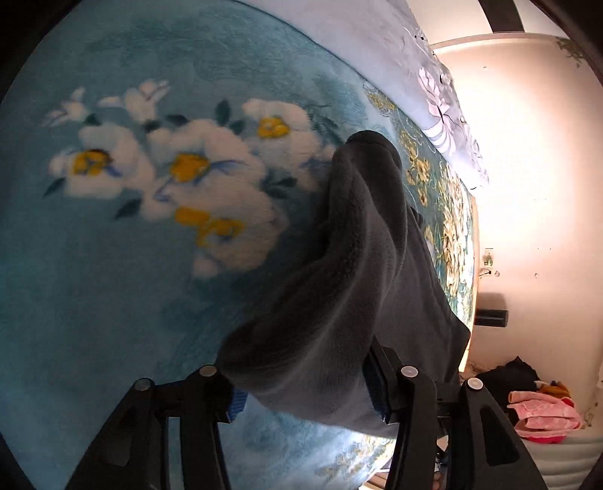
[request] Give me the range from the camera to the blue floral blanket near (113, 264). (in centimeters)
[reply] 9.8 cm
[request] What's the camera depth reading for the point at (331, 405) in centimeters?
[reply] 9.3 cm
[request] Tell which is farther away: the point at (308, 201) or the dark grey fleece garment near (350, 271).
[reply] The point at (308, 201)
[request] How far does the camera sit from the point at (328, 303) in centimeters?
[reply] 8.3 cm
[request] closer to camera: the point at (315, 66) or the point at (207, 250)?
[reply] The point at (207, 250)
[request] Depth reading at the point at (328, 109) in centimeters?
[reply] 20.6 cm
